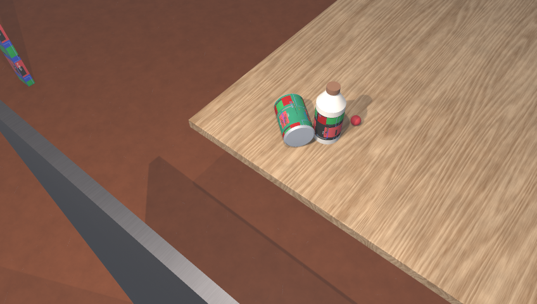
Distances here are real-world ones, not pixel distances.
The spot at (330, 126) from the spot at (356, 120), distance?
101 millimeters.
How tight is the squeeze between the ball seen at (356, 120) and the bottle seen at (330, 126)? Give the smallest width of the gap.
33 millimeters.
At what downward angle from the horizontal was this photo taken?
52 deg.
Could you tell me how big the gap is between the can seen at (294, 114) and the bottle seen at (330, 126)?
5 millimeters.
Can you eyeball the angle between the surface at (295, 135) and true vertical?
0 deg.
